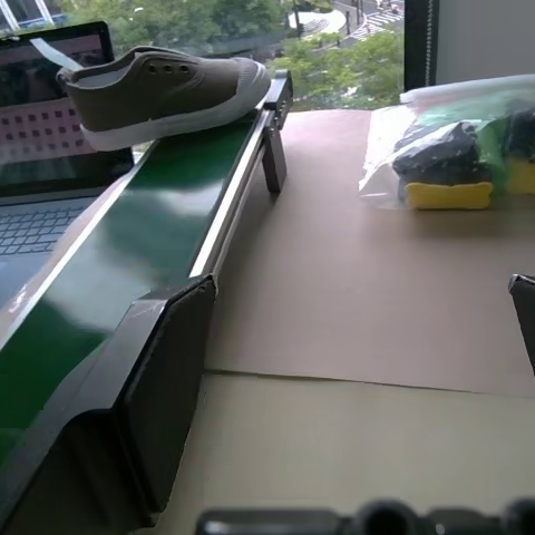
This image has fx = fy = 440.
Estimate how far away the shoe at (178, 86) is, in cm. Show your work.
Physical size ≈ 15.9 cm
Edges: (76, 110), (263, 67)
Apparent size = √((263 - 76)² + (110 - 67)²) = 192 px
Distance = focal length × physical size / apparent size = 440 × 15.9 / 192 = 36.4 cm
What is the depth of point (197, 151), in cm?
34.6
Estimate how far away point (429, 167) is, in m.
0.35
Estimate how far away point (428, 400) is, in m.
0.24
